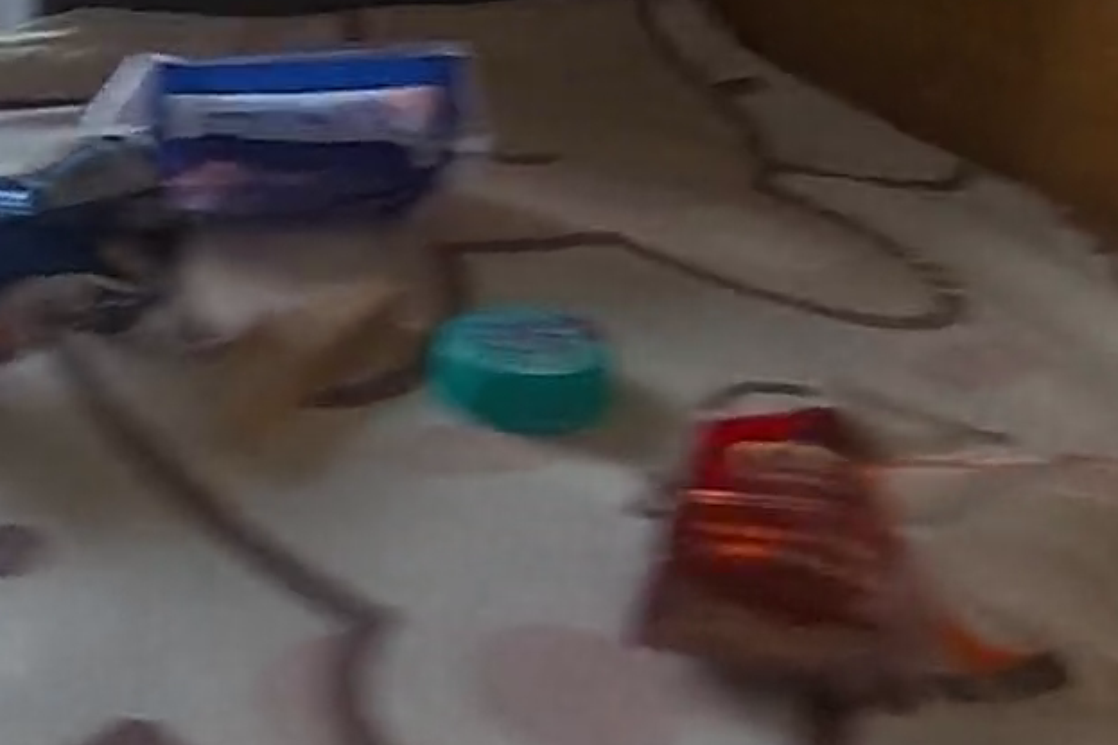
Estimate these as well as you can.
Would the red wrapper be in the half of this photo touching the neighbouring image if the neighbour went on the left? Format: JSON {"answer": "no"}
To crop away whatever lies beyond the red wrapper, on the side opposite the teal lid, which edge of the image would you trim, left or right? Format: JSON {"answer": "right"}
